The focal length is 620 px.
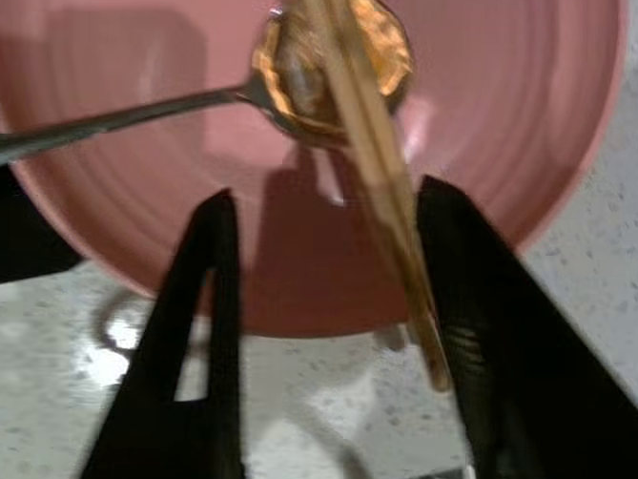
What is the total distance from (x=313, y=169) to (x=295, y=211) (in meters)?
0.016

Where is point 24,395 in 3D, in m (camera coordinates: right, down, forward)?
(-0.104, 0.055, 0.209)

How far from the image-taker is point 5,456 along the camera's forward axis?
209 millimetres

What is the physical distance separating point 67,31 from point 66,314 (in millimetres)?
94

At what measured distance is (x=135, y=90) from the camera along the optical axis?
0.665ft

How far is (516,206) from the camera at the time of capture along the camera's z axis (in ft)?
0.628

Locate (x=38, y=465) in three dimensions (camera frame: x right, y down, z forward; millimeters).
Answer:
(-100, 80, 209)

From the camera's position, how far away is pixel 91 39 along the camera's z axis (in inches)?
7.68

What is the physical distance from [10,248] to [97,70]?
0.221ft

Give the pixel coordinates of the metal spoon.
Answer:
[54,138]

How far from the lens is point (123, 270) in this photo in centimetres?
17.9

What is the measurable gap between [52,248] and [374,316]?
0.110 meters

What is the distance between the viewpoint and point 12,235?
0.662ft

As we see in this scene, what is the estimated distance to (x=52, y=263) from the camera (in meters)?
0.203

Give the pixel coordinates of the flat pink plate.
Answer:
(483,61)

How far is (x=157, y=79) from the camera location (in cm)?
20.5
